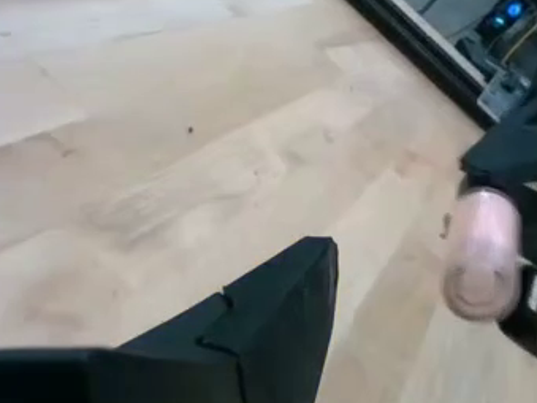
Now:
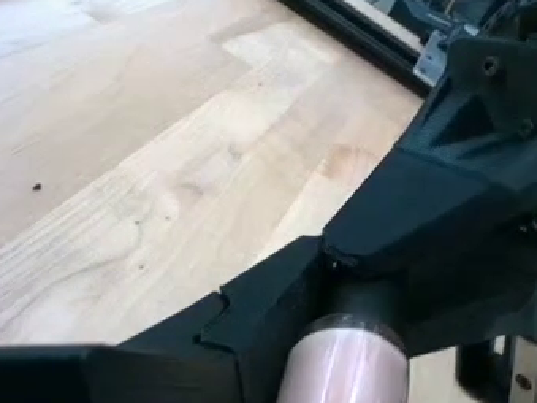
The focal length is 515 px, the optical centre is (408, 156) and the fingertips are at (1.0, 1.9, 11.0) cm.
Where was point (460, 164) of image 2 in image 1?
out of view
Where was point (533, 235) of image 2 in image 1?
out of view
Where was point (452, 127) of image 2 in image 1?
out of view
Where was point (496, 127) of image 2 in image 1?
out of view
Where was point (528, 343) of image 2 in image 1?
out of view
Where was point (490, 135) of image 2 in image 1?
out of view
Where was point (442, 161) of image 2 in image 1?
[532, 132]
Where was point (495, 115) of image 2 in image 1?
out of view
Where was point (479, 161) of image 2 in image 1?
out of view
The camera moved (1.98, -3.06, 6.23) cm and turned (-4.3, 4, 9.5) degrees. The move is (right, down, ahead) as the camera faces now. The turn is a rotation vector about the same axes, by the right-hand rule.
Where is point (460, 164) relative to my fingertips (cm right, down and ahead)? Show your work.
Same point in image 1: out of view, so can't triangulate
Depth by eye ≈ 11.2 cm
Right of the camera = (x - centre x) * depth / focal length = (460 - 408) * 11.2 / 515 = 1.1 cm
Down from the camera = (y - centre y) * depth / focal length = (164 - 156) * 11.2 / 515 = 0.2 cm
From the fingertips = (right, down, depth) - fingertips = (1.1, 0.2, 11.2) - (1.0, 1.9, 11.0) = (0.1, -1.7, 0.2) cm
Would closing now pinch that exact spot? maybe
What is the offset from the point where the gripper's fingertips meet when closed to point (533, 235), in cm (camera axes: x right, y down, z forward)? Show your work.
Same point in image 1: out of view, so can't triangulate
Depth by eye ≈ 14.3 cm
Right of the camera = (x - centre x) * depth / focal length = (533 - 408) * 14.3 / 515 = 3.5 cm
Down from the camera = (y - centre y) * depth / focal length = (235 - 156) * 14.3 / 515 = 2.2 cm
From the fingertips = (right, down, depth) - fingertips = (3.5, 2.2, 14.3) - (1.0, 1.9, 11.0) = (2.5, 0.3, 3.3) cm
Would closing now pinch that exact spot? no
